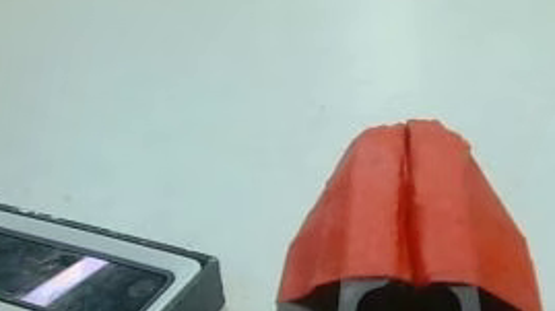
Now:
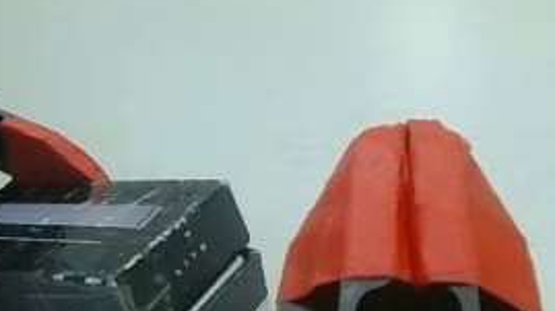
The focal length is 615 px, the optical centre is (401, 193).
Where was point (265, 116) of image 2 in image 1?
[227, 114]
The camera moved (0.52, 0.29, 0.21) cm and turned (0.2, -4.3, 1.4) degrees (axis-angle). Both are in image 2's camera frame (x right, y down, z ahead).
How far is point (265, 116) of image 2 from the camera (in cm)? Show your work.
Same point in image 1: (227, 114)
Lens distortion: small
With the camera's turn undone = (227, 114) rotated by (-0.2, 4.3, -1.4) degrees = (274, 121)
Disparity in x = 274 - 265 = 9 px, too small to triangulate
Depth by eye ≈ 34.7 cm
